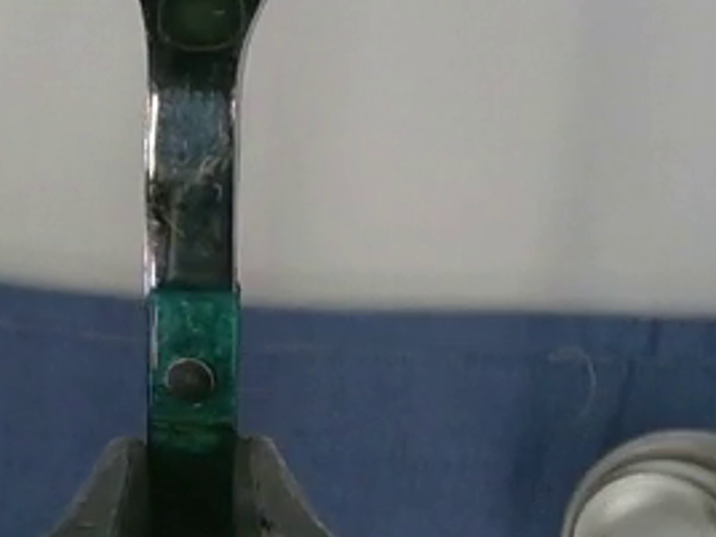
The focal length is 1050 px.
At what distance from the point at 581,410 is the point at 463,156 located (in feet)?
0.38

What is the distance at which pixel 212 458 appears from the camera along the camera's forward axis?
126 mm

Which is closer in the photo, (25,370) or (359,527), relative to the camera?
(359,527)

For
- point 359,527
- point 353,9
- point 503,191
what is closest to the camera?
point 359,527

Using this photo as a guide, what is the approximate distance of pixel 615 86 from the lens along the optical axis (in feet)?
1.49

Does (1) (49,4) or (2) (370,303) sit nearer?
(2) (370,303)

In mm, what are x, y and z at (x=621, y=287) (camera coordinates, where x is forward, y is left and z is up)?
(434, -103, -8)

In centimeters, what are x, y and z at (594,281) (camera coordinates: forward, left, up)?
(43.5, -9.3, -0.6)

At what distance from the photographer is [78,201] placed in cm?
47.5

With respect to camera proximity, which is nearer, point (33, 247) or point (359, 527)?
point (359, 527)

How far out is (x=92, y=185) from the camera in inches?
18.75

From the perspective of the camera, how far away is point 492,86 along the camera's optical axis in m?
0.46

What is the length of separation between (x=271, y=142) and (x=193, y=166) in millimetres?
347

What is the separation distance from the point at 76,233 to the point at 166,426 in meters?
0.36

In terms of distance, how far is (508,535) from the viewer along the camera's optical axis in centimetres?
41.3

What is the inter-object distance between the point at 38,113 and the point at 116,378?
13.7 cm

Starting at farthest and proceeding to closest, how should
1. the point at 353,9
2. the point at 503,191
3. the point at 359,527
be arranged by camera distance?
the point at 353,9 → the point at 503,191 → the point at 359,527

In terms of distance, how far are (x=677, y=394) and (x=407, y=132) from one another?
0.15 metres

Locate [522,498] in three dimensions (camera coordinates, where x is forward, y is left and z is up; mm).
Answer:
(416, -63, -90)

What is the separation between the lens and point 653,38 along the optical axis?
0.46m

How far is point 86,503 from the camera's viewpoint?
0.372 feet

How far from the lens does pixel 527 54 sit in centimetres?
46.4

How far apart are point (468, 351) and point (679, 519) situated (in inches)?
3.97
